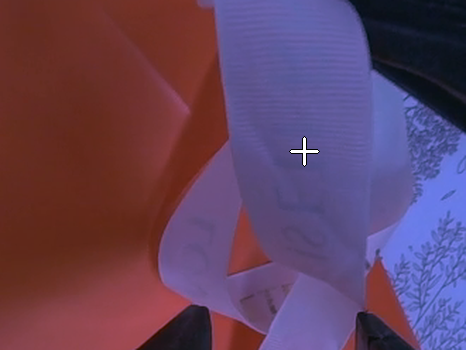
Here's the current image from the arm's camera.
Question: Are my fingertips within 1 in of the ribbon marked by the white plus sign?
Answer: No

